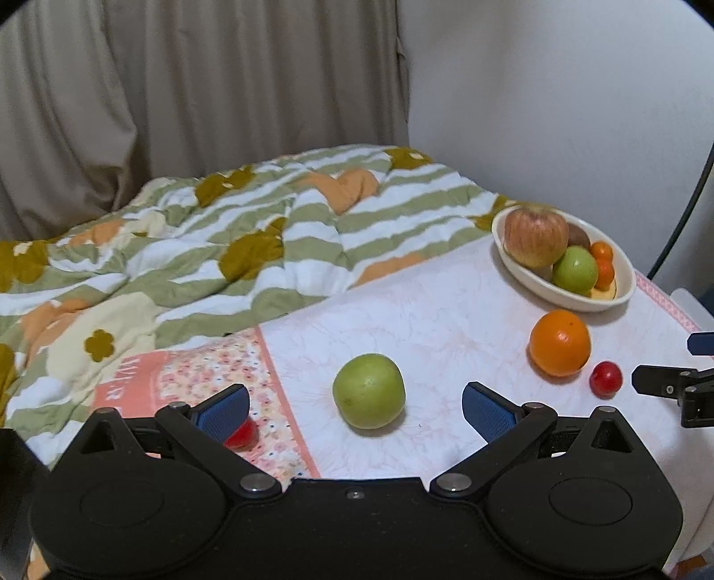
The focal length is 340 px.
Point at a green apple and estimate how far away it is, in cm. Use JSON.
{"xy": [368, 387], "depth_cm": 21.1}
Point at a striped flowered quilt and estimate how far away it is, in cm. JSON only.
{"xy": [219, 254], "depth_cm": 69.7}
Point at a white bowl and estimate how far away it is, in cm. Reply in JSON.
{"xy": [563, 299], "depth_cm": 29.1}
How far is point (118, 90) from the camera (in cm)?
69.8
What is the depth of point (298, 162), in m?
1.11
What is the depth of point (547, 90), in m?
0.68
